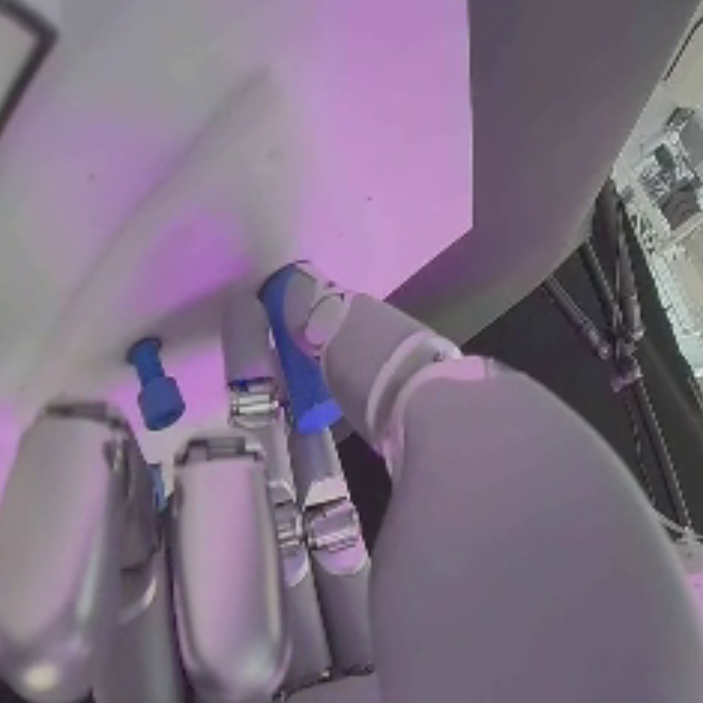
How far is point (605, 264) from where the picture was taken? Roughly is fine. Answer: 59 cm
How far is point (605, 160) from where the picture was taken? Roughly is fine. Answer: 26 cm
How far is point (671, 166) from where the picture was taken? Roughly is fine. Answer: 226 cm
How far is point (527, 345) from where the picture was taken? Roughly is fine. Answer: 61 cm
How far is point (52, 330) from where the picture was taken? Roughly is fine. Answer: 9 cm
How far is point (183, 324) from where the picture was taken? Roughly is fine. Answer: 13 cm
